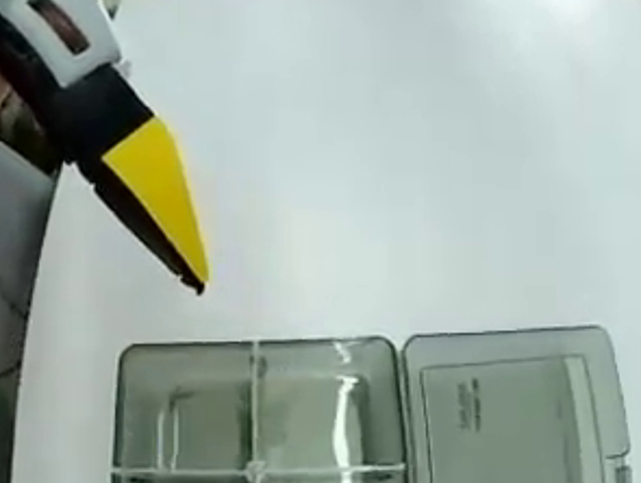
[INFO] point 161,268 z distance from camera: 9.9 inches
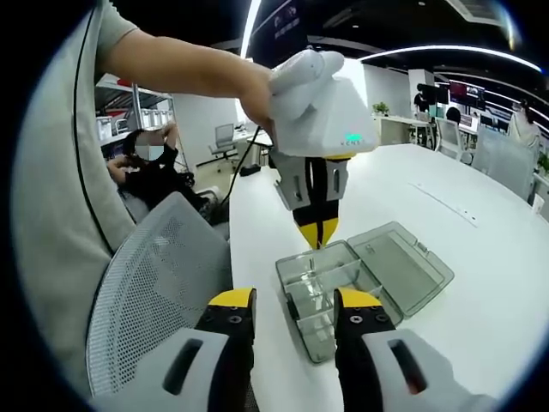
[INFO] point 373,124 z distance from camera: 4.0 inches
